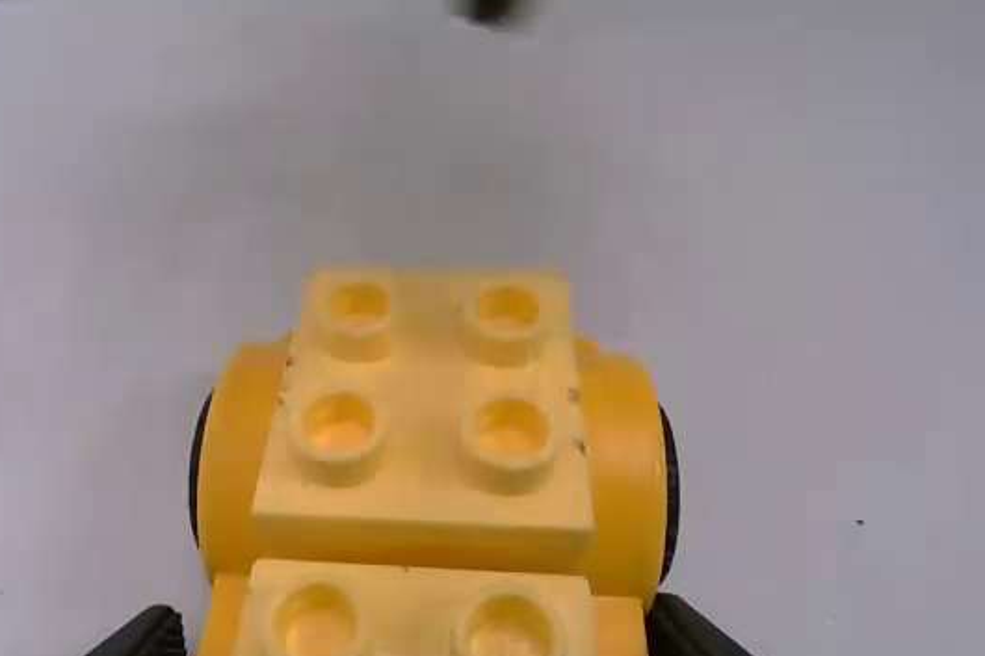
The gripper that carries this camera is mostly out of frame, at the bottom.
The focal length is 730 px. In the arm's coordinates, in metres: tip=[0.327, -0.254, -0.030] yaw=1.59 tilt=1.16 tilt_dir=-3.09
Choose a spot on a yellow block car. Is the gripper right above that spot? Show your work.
Yellow block car: pixel (426, 545)
Spot straight below the gripper: (409, 641)
Offset right in the image: about 0.004 m
Offset up in the image: about -0.001 m
Image right, in the arm's axes = (cos(yaw), sin(yaw)) = (cos(1.59), sin(1.59)) = (-0.019, 1.000)
Image up, in the arm's axes = (-sin(yaw), cos(yaw)) = (-1.000, -0.019)
Move = offset right * image right + offset up * image up = 0.004 * (-0.019, 1.000) + (-0.001) * (-1.000, -0.019) = (0.001, 0.004) m
Goal = tip + move = (0.327, -0.254) + (0.001, 0.004) = (0.328, -0.250) m
Length of the move = sqrt(0.001^2 + 0.004^2) = 0.004 m
Lined up (within 0.02 m)? 0.004 < 0.02, so yes
